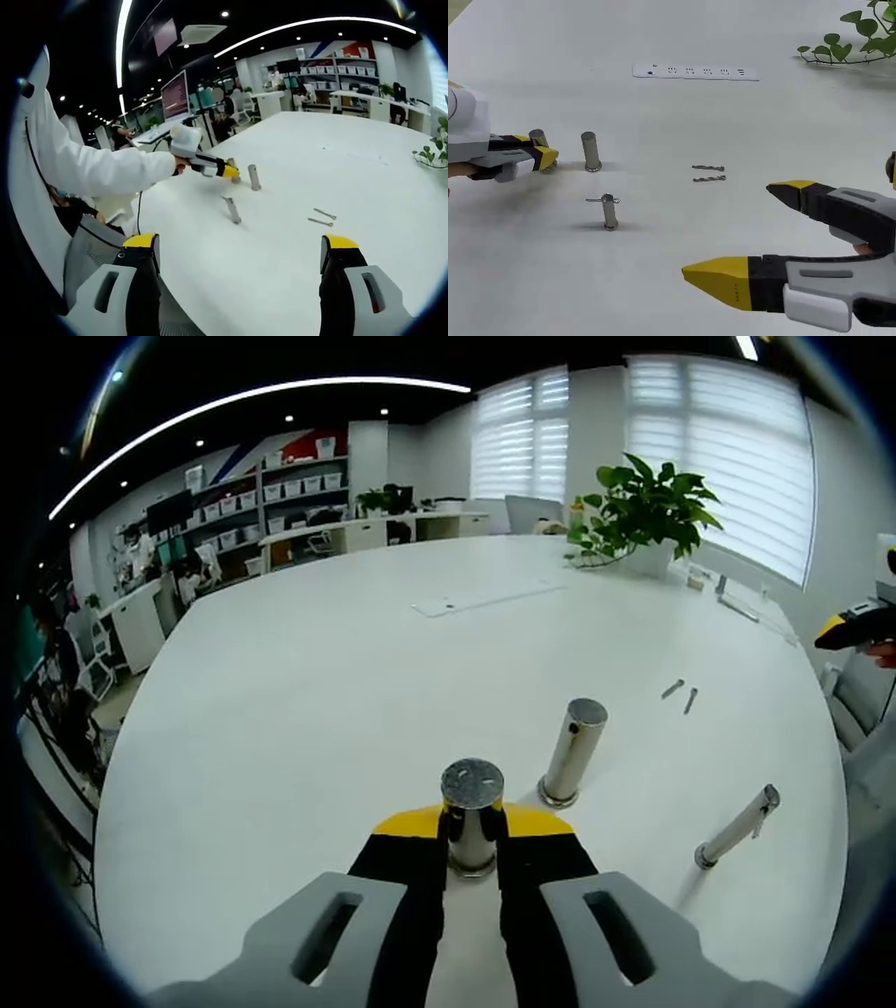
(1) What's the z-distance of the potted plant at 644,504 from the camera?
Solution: Roughly 57.3 centimetres
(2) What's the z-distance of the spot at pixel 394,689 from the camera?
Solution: Roughly 24.6 centimetres
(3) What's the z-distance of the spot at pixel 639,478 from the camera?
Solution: Roughly 56.8 centimetres
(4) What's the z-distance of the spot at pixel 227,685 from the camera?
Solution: Roughly 23.9 centimetres
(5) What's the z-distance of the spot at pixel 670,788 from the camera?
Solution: Roughly 15.8 centimetres
